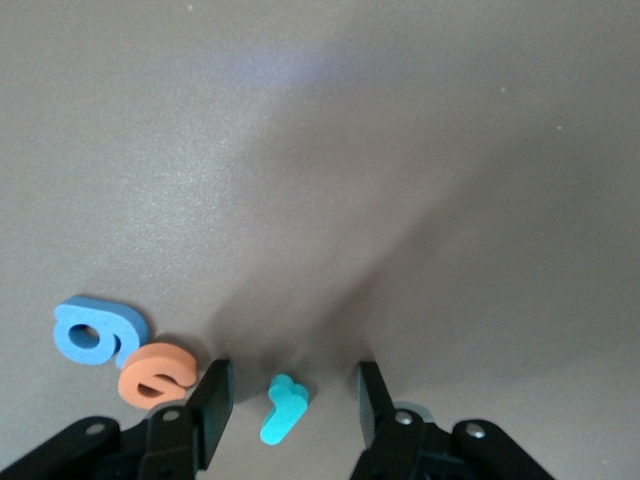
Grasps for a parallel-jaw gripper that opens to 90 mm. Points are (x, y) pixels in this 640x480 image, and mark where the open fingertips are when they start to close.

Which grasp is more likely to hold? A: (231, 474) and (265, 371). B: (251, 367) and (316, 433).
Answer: B

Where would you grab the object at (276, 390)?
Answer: [[252, 461], [313, 353]]

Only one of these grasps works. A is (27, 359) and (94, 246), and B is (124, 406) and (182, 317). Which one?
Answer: B

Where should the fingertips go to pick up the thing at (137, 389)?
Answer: [[100, 391], [158, 297]]

